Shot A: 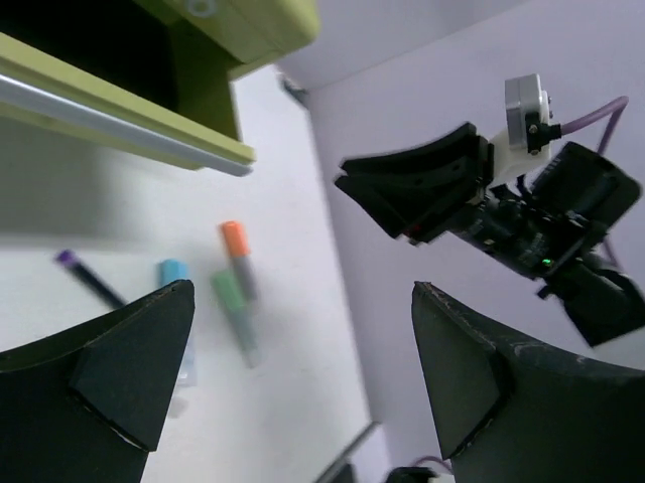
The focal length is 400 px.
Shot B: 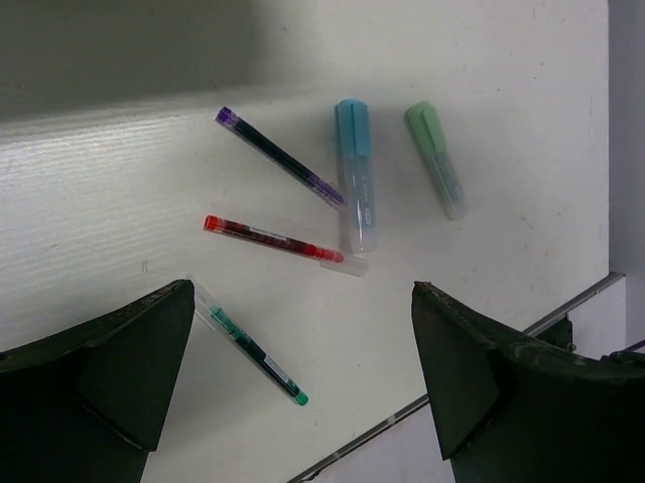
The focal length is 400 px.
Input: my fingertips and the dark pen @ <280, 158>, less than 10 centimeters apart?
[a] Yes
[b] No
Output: b
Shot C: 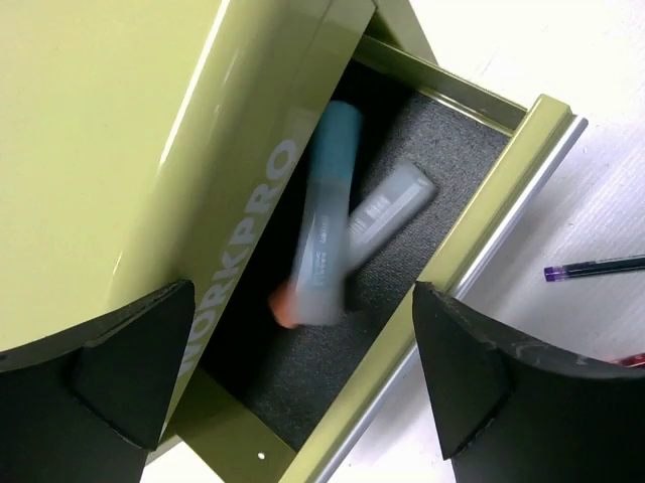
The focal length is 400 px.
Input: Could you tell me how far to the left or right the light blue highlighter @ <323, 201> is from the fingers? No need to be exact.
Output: right: 1 centimeter
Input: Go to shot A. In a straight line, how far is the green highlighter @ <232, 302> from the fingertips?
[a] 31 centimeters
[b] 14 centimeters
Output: a
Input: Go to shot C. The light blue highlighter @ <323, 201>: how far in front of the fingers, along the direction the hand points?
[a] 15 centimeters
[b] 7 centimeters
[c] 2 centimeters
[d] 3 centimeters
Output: b
